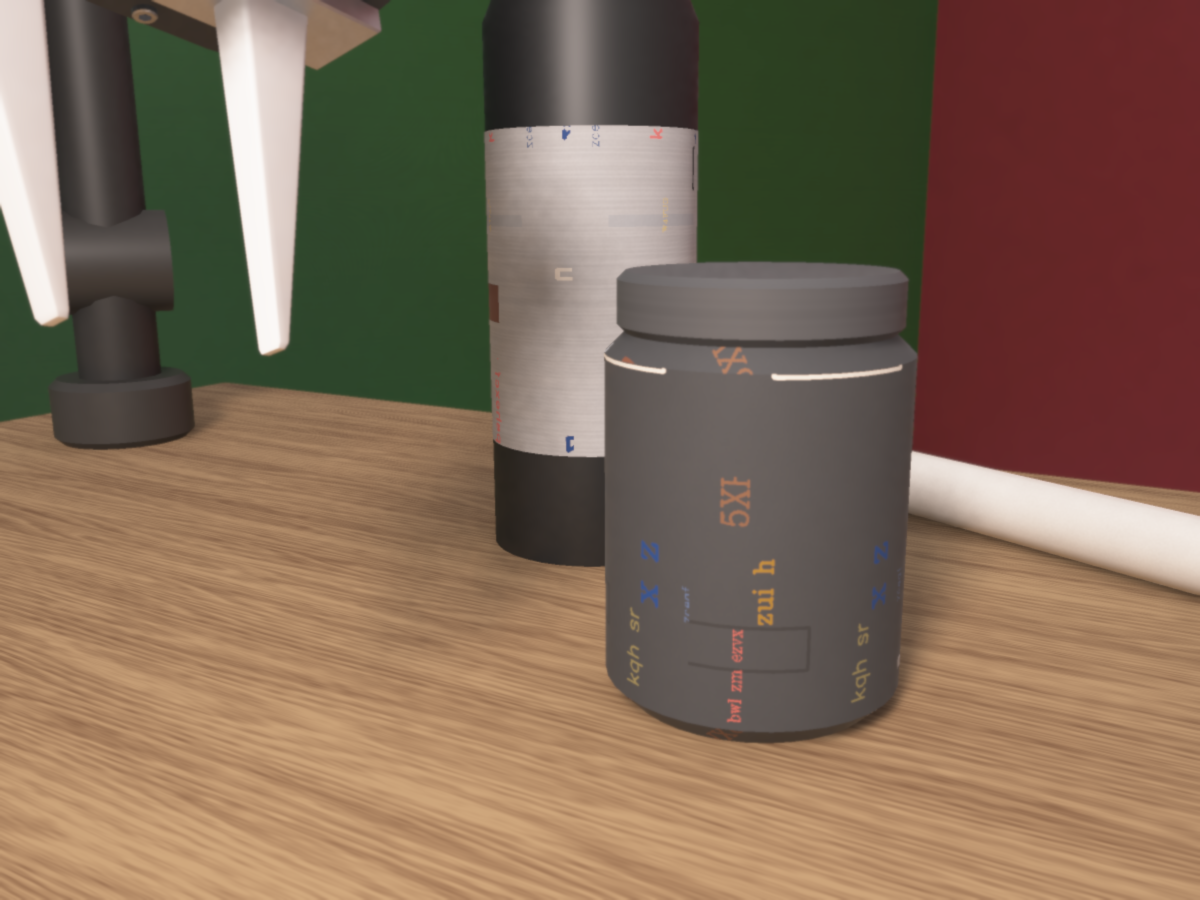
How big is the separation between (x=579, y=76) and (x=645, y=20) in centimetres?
2.8

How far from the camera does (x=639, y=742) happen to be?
0.263 metres

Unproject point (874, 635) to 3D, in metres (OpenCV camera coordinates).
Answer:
(0.065, 0.044, 0.259)

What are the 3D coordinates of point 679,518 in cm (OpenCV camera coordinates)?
(1.8, 1.6, 25.0)

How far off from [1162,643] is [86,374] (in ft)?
1.700

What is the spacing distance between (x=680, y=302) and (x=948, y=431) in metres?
3.432

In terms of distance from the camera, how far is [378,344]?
2.652 m

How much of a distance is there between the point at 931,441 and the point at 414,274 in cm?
181.4

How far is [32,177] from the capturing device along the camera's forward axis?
0.553ft

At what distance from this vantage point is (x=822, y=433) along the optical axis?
24.0cm

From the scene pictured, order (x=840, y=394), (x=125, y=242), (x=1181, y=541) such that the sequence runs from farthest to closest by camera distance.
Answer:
(x=125, y=242)
(x=1181, y=541)
(x=840, y=394)

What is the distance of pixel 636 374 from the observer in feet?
0.827

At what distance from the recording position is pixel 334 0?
226 mm

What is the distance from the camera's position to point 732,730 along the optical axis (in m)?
0.256

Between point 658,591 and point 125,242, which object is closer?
point 658,591

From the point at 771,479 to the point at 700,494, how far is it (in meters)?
0.016

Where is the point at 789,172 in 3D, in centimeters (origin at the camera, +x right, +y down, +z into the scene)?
(54.7, -80.1, 317.4)

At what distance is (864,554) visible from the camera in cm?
25.2

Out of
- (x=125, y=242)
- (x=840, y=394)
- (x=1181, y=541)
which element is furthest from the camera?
(x=125, y=242)

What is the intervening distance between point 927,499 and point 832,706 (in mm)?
192

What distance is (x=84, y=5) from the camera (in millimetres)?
551

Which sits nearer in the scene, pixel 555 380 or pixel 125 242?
pixel 555 380

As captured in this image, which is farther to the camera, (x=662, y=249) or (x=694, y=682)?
(x=662, y=249)
